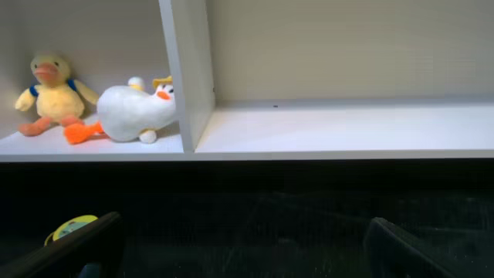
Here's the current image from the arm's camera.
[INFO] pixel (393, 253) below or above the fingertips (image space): below
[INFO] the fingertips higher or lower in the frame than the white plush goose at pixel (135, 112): lower
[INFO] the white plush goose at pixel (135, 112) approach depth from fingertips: 9 in
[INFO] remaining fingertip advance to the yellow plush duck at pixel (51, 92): 12 in
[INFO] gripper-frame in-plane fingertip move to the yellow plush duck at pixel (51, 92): 12 in to the left / 2 in down
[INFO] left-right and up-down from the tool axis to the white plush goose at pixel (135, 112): 6 in to the left / 2 in down
